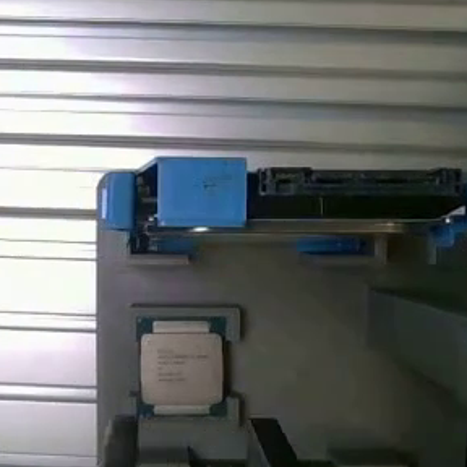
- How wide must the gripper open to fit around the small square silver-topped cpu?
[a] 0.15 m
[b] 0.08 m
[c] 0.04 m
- c
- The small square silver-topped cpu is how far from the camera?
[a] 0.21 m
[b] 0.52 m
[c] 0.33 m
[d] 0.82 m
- c
